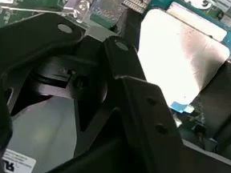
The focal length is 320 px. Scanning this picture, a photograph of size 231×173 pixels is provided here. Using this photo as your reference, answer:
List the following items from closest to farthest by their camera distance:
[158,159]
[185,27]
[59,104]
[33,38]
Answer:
[158,159] < [33,38] < [185,27] < [59,104]

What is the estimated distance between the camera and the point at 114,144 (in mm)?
81

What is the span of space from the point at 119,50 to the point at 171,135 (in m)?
0.041

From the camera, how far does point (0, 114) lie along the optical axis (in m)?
0.071

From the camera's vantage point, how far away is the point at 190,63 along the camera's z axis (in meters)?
0.150

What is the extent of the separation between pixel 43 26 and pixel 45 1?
16.9 centimetres

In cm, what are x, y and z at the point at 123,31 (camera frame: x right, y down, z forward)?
(0.3, -2.2, 12.8)

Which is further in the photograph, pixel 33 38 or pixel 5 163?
pixel 5 163

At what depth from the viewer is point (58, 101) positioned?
271 mm

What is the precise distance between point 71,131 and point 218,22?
153mm

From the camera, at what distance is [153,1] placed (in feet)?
0.450

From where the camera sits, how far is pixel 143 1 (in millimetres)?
248

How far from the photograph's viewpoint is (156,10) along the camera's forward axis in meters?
0.137

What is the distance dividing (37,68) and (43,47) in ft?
0.034

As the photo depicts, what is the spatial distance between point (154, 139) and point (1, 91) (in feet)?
0.122

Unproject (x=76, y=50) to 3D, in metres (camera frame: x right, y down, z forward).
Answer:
(-0.013, -0.013, 0.112)

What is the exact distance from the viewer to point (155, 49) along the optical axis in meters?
0.147

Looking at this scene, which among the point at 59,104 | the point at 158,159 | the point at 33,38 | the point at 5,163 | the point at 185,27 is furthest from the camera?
the point at 59,104

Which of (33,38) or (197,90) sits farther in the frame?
(197,90)

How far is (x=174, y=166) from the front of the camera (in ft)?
0.232

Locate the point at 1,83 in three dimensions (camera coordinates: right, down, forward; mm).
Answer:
(-27, -1, 79)

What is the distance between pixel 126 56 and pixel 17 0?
190mm

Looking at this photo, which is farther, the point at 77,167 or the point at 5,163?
the point at 5,163
